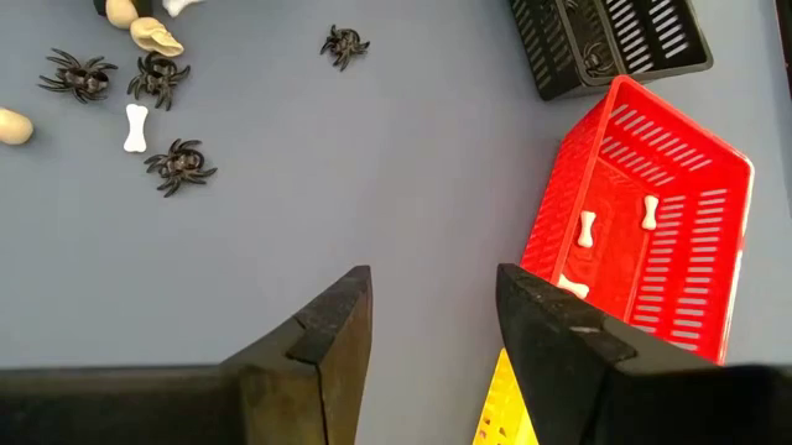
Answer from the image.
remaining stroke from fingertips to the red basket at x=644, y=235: 16.8 cm.
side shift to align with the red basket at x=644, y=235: Right: 16.7 cm.
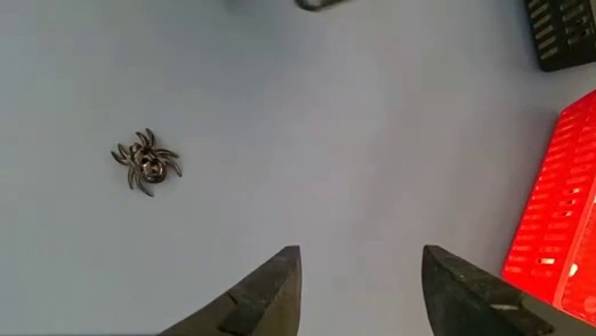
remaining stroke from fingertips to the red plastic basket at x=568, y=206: 9.2 cm.
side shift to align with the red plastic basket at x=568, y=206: Right: 12.0 cm.
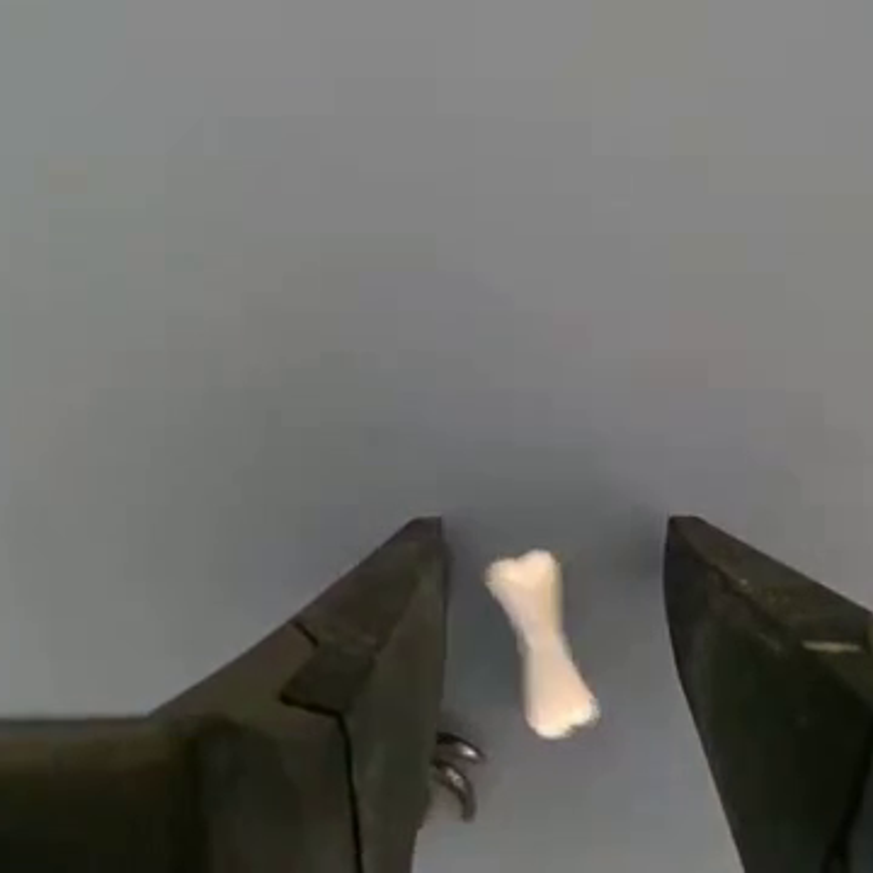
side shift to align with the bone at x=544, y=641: Left: 0.1 cm.
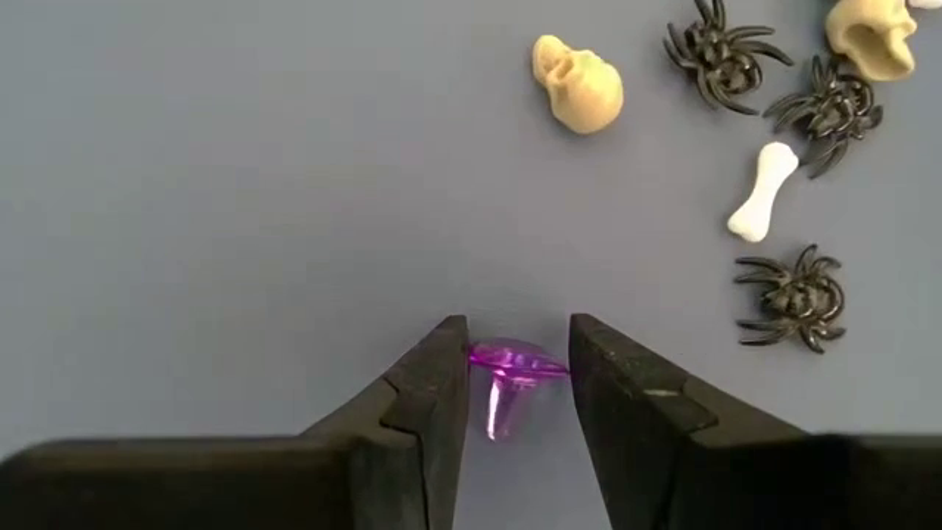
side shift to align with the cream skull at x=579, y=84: Right: 1.3 cm.
